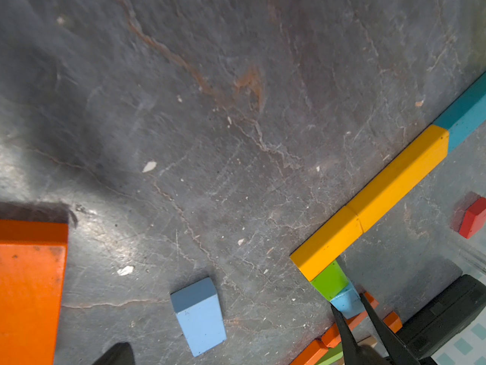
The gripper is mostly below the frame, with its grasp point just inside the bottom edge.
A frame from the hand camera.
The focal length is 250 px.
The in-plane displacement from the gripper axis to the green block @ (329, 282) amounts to 84 mm to the right and 73 mm down.
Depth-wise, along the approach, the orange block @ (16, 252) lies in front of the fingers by 16 mm.
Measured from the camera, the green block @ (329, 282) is 239 mm away.
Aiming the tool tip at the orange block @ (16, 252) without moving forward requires 84 mm to the left and 34 mm up.
